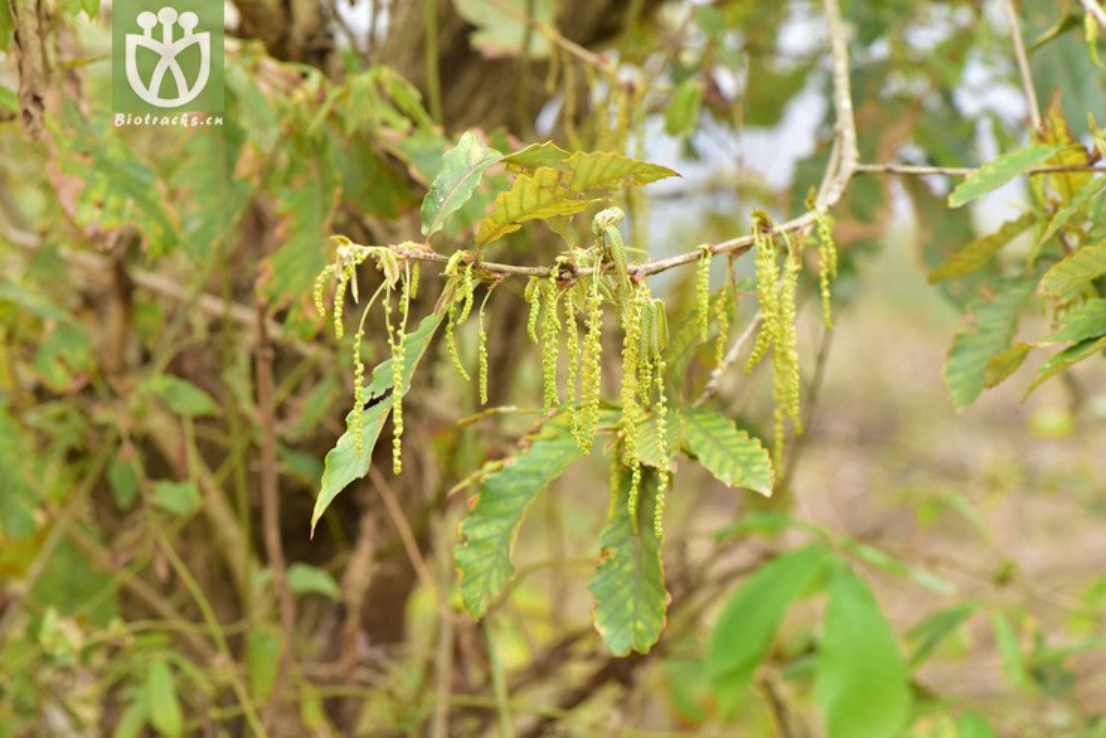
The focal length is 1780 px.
Question: Which is farther from the spot the photo was taken from, the thin twig at pixel [274, 513] or the yellow-green catkin at pixel [631, 393]?
Answer: the thin twig

Question: I'd like to know the width of the thin twig at pixel [274, 513]. In millimeters, please.
Answer: 9 millimeters

Question: Figure out the length of the small green leaflet at pixel [371, 420]. In millimeters, please.
Answer: 88 millimeters

